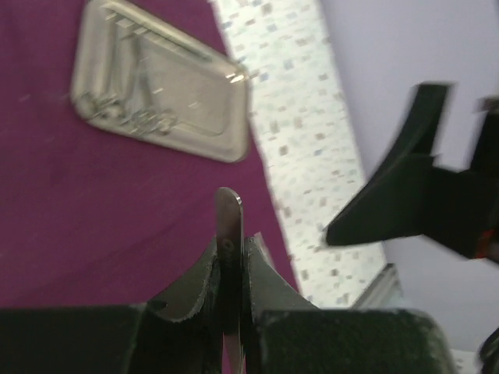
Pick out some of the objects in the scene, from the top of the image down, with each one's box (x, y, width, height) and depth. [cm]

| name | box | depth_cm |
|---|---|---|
| purple cloth | [0, 0, 296, 306] | 31.1 |
| metal tray | [71, 0, 178, 162] | 36.8 |

